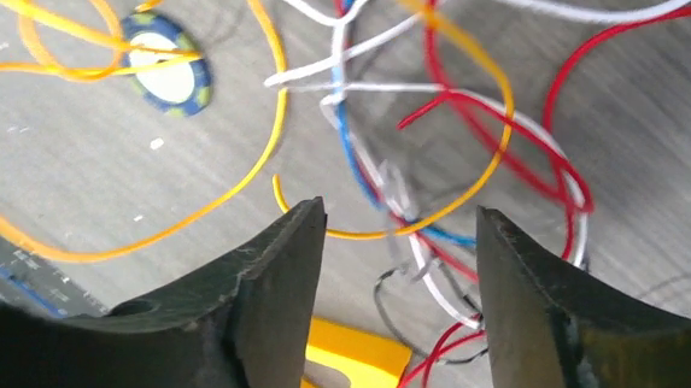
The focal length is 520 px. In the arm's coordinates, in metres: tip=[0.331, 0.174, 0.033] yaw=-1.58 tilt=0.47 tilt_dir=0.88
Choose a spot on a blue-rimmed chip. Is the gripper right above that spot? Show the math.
Blue-rimmed chip: at (176, 87)
Spot straight below the gripper: (426, 169)
Gap right in the picture: about -0.095 m
Gap up in the picture: about 0.013 m
Picture right, in the arm's axes = (cos(yaw), sin(yaw)) = (cos(-1.58), sin(-1.58)) = (-0.009, -1.000)
Picture up, in the arm's axes = (-sin(yaw), cos(yaw)) = (1.000, -0.009)
Move = gap right * picture right + gap up * picture up = -0.095 * (-0.009, -1.000) + 0.013 * (1.000, -0.009) = (0.014, 0.095) m
New position = tip + move = (0.331, 0.174) + (0.014, 0.095) = (0.345, 0.269) m
Distance to move = sqrt(0.014^2 + 0.095^2) = 0.096 m
Lined up (within 0.02 m)? 0.096 >= 0.02, so no
